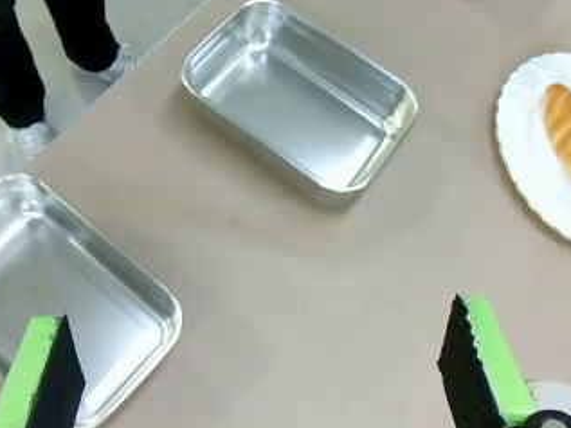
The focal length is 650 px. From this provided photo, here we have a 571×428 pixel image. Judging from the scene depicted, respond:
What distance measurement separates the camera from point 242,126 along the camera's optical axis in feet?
1.711

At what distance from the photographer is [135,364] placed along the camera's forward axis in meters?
0.483

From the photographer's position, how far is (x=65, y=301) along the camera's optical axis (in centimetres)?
49.5

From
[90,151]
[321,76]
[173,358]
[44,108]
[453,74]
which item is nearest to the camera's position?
[173,358]

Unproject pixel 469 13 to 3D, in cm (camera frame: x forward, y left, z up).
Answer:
(67.1, -20.4, 21.3)

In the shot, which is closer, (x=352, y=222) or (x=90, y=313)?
(x=90, y=313)

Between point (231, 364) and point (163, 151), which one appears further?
point (163, 151)

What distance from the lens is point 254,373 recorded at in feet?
1.632

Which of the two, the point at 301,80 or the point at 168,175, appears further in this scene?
the point at 301,80

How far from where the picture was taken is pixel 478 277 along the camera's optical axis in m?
0.553

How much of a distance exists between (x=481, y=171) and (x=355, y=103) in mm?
135

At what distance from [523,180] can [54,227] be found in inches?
16.36

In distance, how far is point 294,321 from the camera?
1.698 feet

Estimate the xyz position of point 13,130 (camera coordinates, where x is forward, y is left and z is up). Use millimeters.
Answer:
(1475, 655, 196)

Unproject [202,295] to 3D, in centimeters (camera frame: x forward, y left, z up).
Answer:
(51.5, 6.5, -6.6)

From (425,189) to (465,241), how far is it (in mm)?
59

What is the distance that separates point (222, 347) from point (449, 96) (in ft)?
1.069

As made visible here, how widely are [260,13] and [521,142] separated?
0.909 ft

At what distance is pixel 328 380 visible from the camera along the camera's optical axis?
0.503 metres

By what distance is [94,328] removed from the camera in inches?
19.33

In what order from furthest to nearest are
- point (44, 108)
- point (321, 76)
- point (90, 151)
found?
point (44, 108)
point (321, 76)
point (90, 151)

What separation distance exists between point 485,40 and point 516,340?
0.316m

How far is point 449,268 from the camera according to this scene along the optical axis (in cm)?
55.3
